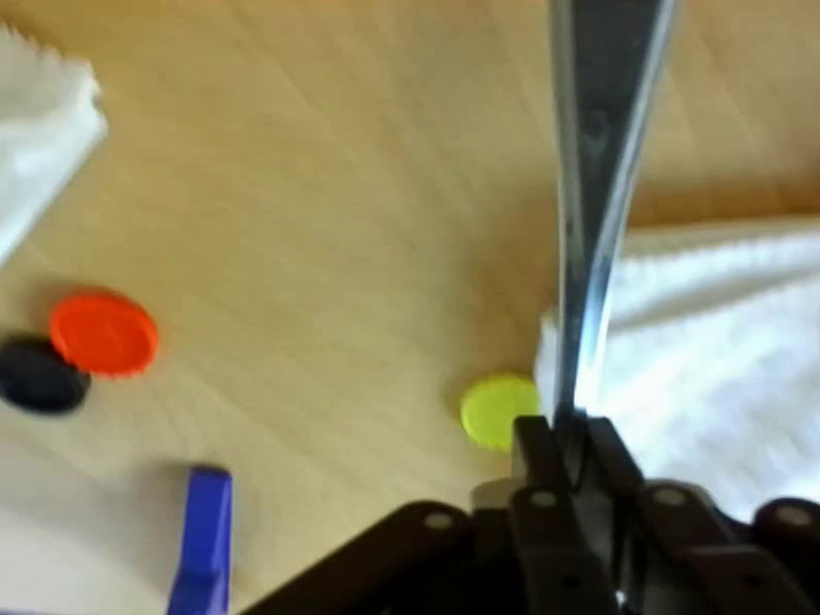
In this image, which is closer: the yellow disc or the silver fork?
It's the silver fork.
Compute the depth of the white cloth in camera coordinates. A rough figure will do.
Somewhere near 0.22 m.
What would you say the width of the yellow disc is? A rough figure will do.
Around 0.03 m across.
